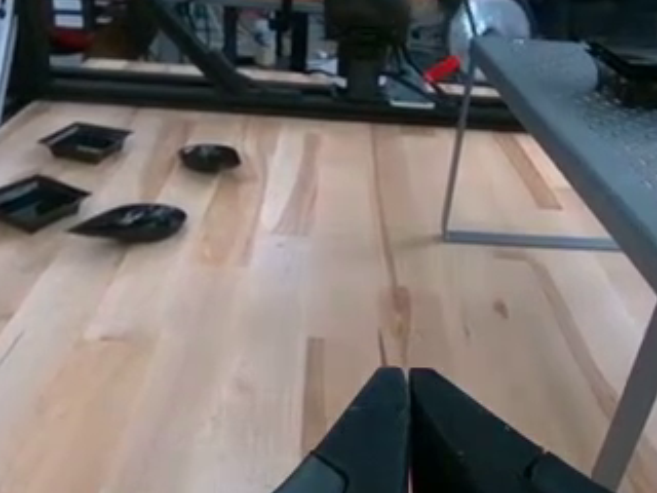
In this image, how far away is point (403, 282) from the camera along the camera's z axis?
464mm

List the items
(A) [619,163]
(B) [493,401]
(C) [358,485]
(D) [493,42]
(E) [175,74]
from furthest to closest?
(E) [175,74]
(D) [493,42]
(B) [493,401]
(A) [619,163]
(C) [358,485]

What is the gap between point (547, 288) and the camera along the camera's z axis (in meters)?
0.467

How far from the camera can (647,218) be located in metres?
0.215

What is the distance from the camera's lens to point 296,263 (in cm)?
47.9

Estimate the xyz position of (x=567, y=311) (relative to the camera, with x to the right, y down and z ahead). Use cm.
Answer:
(16.3, 4.4, 44.4)

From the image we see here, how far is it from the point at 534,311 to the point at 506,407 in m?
0.107

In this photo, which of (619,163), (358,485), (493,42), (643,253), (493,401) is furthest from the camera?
(493,42)

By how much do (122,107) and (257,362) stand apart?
1.555 ft

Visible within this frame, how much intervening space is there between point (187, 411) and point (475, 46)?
11.69 inches

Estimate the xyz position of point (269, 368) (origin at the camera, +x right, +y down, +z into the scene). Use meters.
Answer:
(-0.033, 0.069, 0.373)

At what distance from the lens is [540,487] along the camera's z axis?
6.5 centimetres

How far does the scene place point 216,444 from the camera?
1.045 feet

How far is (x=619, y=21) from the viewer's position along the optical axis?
365.5 centimetres

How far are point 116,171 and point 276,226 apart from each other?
0.566ft

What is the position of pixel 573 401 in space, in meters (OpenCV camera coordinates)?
(0.138, 0.087, 0.362)

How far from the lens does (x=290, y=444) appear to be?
1.053ft

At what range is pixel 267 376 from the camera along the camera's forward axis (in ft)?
1.201

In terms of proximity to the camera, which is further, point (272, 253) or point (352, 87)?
point (352, 87)

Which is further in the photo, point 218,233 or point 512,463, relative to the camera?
point 218,233

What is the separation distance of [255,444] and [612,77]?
25.7 centimetres

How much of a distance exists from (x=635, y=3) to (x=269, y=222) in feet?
12.305

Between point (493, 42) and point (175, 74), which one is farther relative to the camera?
point (175, 74)
